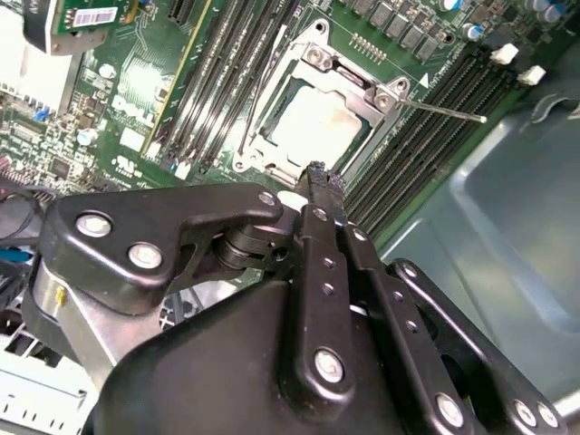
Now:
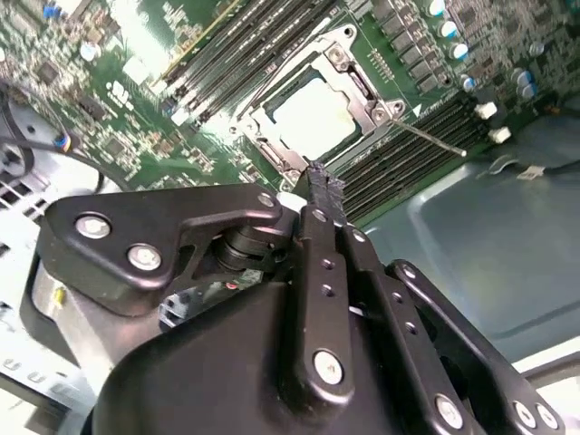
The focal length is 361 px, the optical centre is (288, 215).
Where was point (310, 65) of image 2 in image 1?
[292, 76]
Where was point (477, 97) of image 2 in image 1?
[488, 44]
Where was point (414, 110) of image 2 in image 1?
[421, 81]
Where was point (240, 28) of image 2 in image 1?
[211, 65]
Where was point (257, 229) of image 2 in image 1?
moved
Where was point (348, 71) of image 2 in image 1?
[333, 67]
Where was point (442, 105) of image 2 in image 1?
[452, 65]
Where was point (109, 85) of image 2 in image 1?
[114, 161]
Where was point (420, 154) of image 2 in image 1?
[443, 127]
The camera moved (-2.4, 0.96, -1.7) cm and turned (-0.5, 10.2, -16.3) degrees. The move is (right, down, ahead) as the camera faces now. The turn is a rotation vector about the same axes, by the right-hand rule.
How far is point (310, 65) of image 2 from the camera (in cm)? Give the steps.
In image 1: (292, 76)
Lens distortion: small
With the camera's turn undone = (292, 76) rotated by (0.5, -10.2, 16.3) degrees = (268, 69)
Shift in x = 268 − 310 = -42 px
Pixels from centre = 268 − 288 = -20 px
Depth = (focal length × move right − pixels from centre × move ahead) / shift = (361 × (-2.4) − (-20) × (-1.7)) / (-42) = (-866.4 − 34) / (-42) = -900.4 / (-42) = 21.4 cm
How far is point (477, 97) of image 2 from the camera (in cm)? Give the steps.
In image 1: (488, 44)
Lens distortion: small
With the camera's turn undone = (488, 44) rotated by (0.5, -10.2, 16.3) degrees = (448, 104)
Shift in x = 448 − 477 = -29 px
Pixels from centre = 448 − 288 = 160 px
Depth = (focal length × move right − pixels from centre × move ahead) / shift = (361 × (-2.4) − 160 × (-1.7)) / (-29) = (-866.4 − (-272)) / (-29) = -594.4 / (-29) = 20.5 cm
